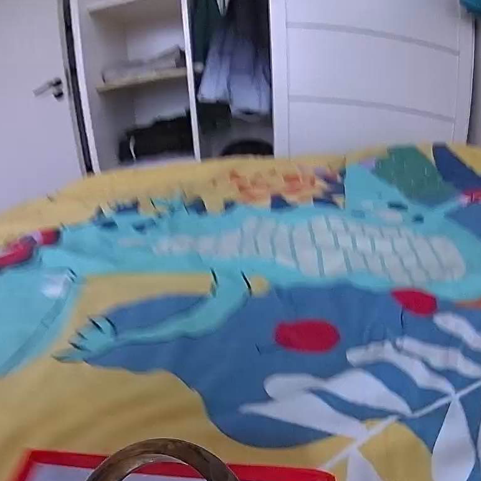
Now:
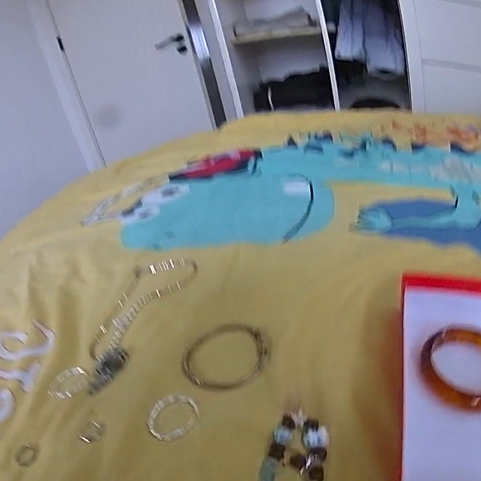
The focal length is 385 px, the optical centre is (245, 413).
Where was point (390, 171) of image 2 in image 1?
[167, 251]
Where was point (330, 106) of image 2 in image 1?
[191, 153]
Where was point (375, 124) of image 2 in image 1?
[205, 178]
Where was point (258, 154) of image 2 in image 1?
[57, 236]
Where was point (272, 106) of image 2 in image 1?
[134, 156]
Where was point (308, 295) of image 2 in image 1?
out of view
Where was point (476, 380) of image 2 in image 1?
out of view
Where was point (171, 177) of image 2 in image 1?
out of view
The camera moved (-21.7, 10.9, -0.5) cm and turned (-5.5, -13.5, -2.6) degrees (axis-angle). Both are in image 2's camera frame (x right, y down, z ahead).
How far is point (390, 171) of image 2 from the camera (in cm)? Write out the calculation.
Match in image 1: (167, 251)
Lens distortion: too large to triangulate
Estimated depth: about 49.1 cm
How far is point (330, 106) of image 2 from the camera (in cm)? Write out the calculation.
Match in image 1: (191, 153)
Lens distortion: too large to triangulate
Estimated depth: about 113.8 cm
